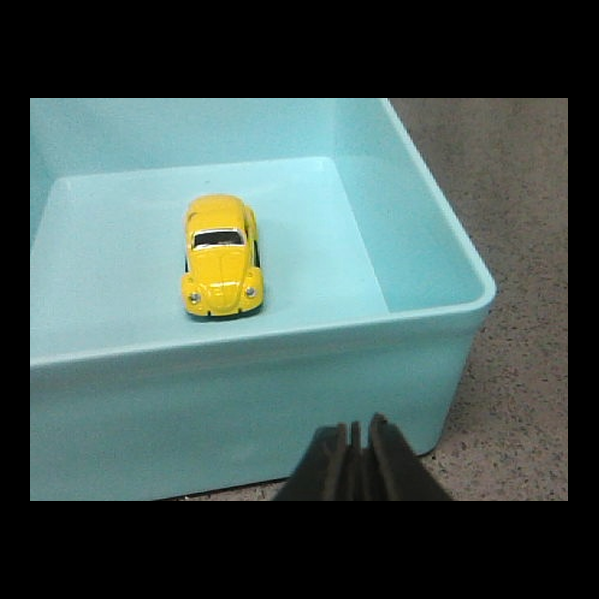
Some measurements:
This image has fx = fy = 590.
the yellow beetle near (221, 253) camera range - 340 millimetres
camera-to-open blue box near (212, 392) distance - 213 millimetres
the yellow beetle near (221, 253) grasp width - 44 millimetres
